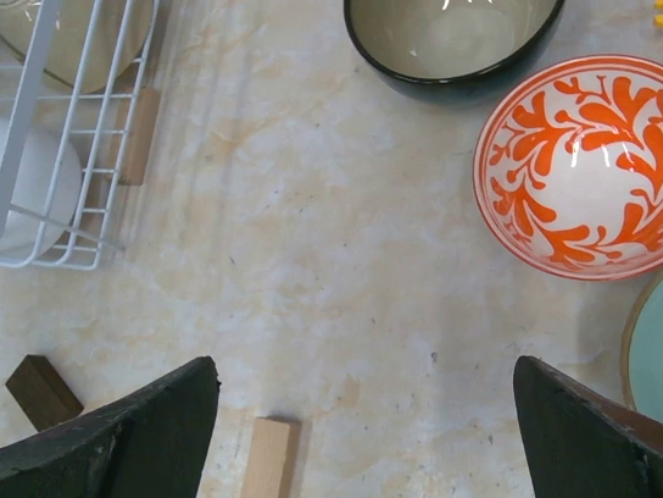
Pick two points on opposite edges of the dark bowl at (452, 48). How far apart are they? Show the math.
Actual size ≈ 9.8 cm
Edge pixels: (358, 51), (542, 51)
Apparent size = 542 − 358 = 184 px
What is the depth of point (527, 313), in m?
0.303
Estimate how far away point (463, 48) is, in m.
0.333
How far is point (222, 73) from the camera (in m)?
0.401
